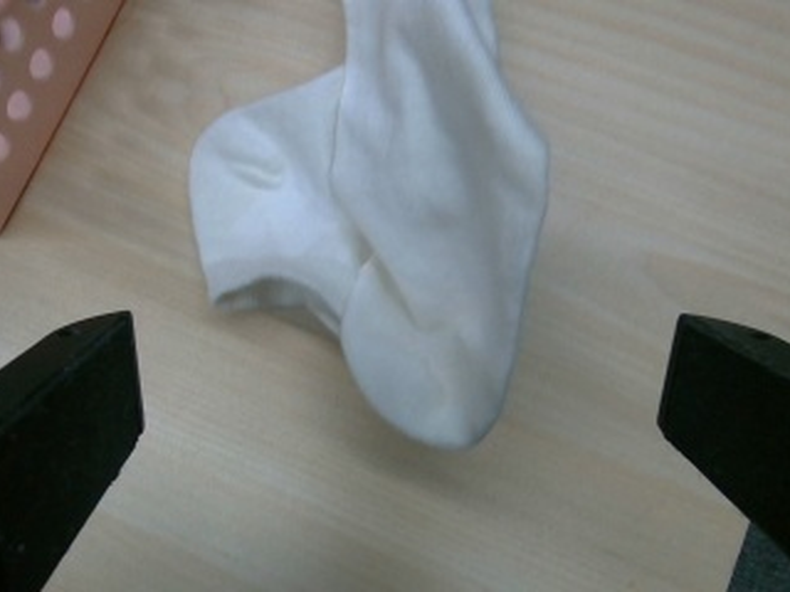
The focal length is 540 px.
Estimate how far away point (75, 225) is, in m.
0.18
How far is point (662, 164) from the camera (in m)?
0.18
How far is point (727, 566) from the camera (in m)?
0.16
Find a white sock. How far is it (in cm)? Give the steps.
Position in the image: (408, 235)
Endpoints: (191, 168), (537, 238)
Size in pixels = √((537 − 191)² + (238 − 168)²) = 353 px
Real size ≈ 11.8 cm
Depth = focal length × real size / size in pixels = 540 × 11.8 / 353 = 18.1 cm
